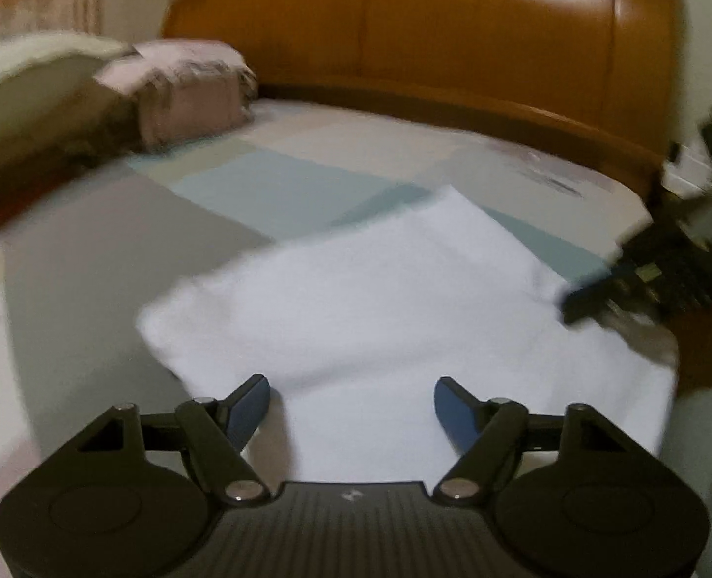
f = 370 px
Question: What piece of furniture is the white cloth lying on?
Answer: A bed

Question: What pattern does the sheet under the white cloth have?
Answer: It has large blocks of muted colours such as grey, pale blue, teal and beige.

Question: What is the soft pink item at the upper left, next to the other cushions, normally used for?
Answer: It looks like a pillow or cushion, which is used for resting the head or body on.

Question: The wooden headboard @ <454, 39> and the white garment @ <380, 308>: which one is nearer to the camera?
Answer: white garment

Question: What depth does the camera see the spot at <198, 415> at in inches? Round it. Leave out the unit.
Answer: 3

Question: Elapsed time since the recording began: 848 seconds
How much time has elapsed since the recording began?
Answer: 848 seconds

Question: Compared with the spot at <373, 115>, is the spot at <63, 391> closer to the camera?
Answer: yes

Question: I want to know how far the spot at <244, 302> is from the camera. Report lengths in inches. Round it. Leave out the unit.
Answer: 8

